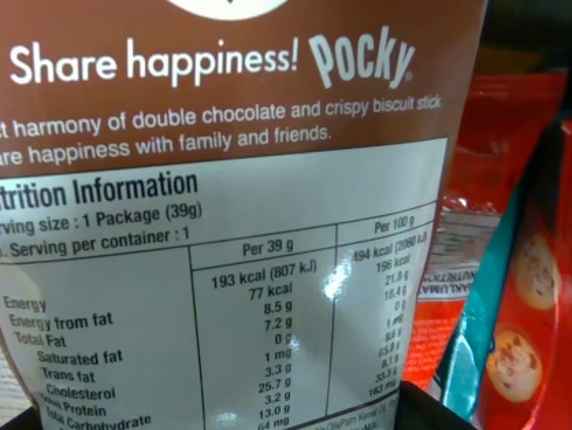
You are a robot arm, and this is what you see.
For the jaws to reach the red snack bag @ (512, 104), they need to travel 0.064 m to the right, 0.057 m up and 0.034 m forward.
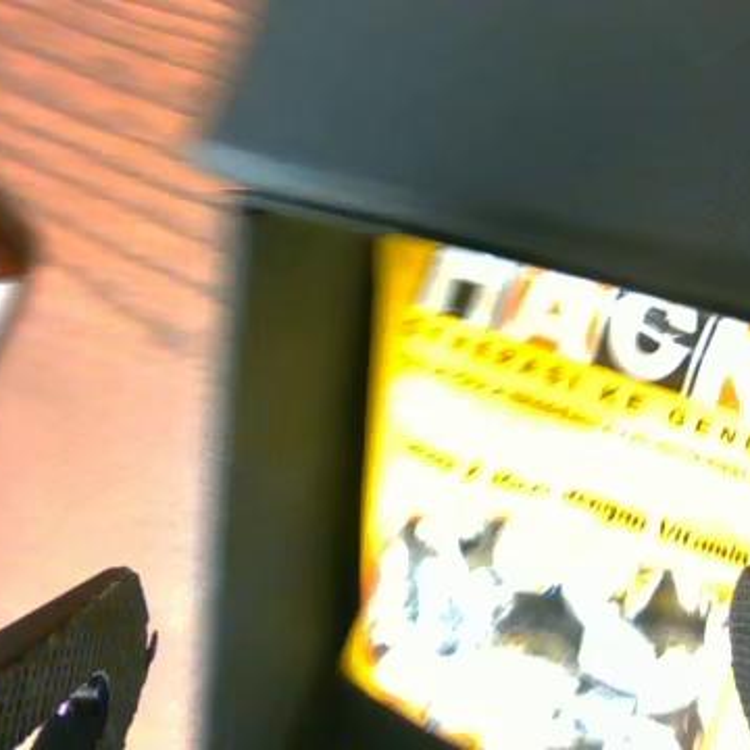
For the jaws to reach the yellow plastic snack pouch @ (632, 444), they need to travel 0.040 m to the right, 0.003 m up and 0.043 m forward.
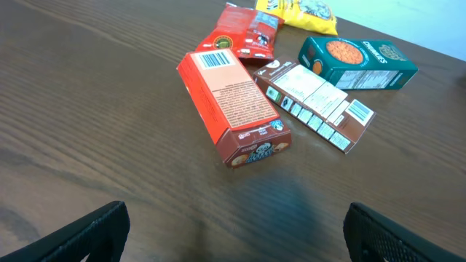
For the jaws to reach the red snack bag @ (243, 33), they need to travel 0.013 m to the right, 0.049 m up and 0.309 m forward.
